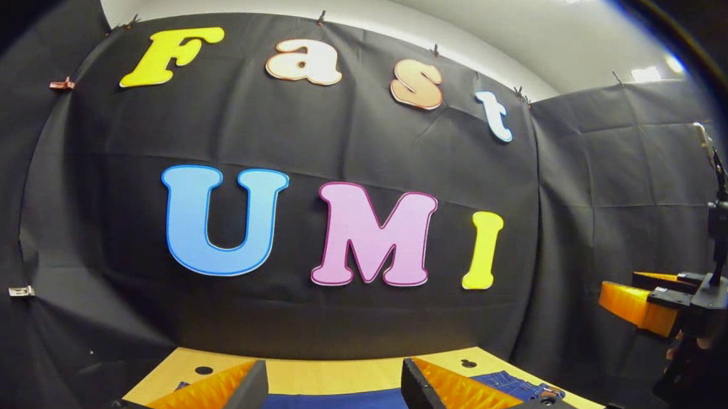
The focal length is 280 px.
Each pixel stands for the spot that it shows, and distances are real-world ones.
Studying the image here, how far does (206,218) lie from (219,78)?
53.4 centimetres

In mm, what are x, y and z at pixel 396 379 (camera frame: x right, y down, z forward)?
(114, 578, 639)

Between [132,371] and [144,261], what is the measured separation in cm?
41.8

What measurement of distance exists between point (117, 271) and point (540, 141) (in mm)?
1897

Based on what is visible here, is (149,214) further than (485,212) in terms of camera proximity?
No

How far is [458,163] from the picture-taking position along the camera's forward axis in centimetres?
94.5

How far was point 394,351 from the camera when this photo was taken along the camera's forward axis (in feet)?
2.587

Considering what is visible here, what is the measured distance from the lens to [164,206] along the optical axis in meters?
0.604

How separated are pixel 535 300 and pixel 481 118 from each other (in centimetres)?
97.0

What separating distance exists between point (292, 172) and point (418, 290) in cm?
57.3

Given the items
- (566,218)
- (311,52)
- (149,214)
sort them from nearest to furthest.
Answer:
(149,214), (311,52), (566,218)

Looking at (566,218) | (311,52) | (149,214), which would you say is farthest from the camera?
(566,218)

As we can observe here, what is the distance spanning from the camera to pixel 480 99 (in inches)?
42.29

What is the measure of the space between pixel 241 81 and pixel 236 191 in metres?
0.427

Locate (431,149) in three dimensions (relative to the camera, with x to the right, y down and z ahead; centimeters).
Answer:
(24.0, -22.2, 91.6)

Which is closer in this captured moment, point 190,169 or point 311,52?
point 190,169

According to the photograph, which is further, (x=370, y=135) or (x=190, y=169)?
(x=370, y=135)

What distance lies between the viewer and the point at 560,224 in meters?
1.079

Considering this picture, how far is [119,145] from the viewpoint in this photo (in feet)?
1.849

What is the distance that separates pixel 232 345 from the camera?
2.093 feet

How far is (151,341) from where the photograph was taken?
542 millimetres

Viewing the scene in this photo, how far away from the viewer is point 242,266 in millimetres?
656

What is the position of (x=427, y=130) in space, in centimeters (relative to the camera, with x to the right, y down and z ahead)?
(23.2, -30.7, 92.7)
